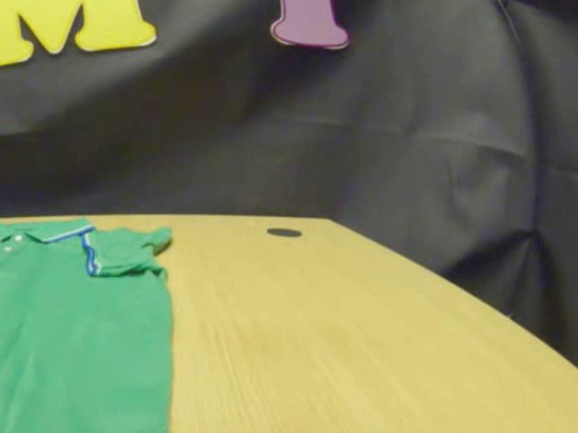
Q: Is point <252, 194> or point <53, 407> the nearer one?
(a) point <53, 407> (b) point <252, 194>
A: a
Q: Is point <364, 299> or point <357, 133> the nearer one?
(a) point <364, 299> (b) point <357, 133>
A: a
Q: Is point <55, 275> or point <229, 227> the nearer one?
(a) point <55, 275> (b) point <229, 227>
A: a
Q: What depth does the camera see point <66, 94> at?
(a) 0.386m (b) 0.678m
A: b
Q: how far apart point <66, 94> and point <364, 299>
(a) 1.393m (b) 3.055m (c) 0.290m (d) 0.636m
A: d
